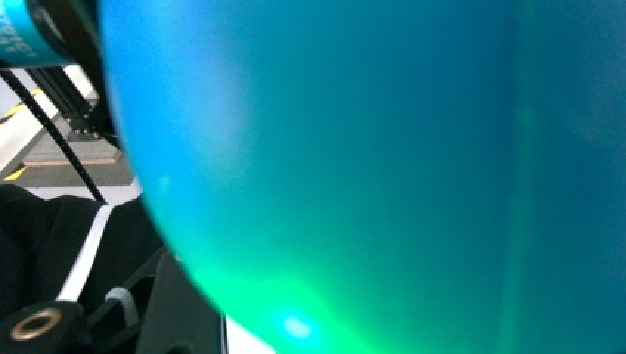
(1) Give me the range from the camera to the surface at (76, 183).
Options: 0.237 metres | 0.703 metres | 1.211 metres | 0.408 metres
Solution: 1.211 metres
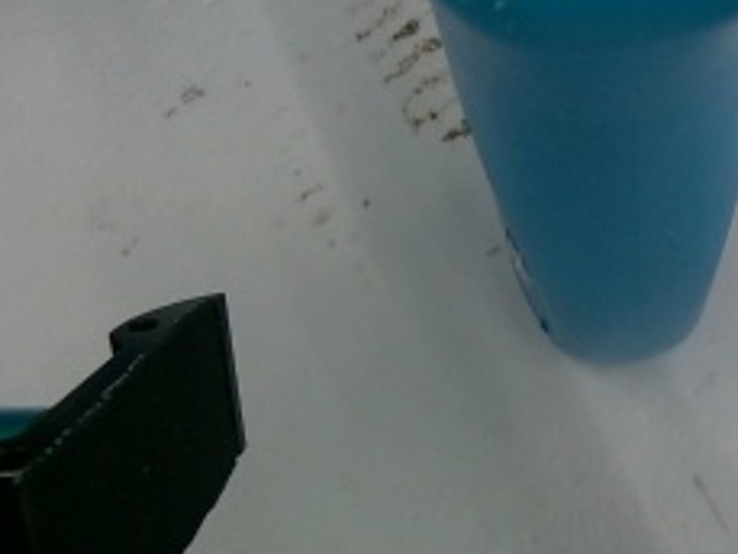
(2) Give me the range from the camera to the surface at (620, 516).
Options: 0.085 metres | 0.042 metres | 0.344 metres | 0.171 metres
Solution: 0.171 metres
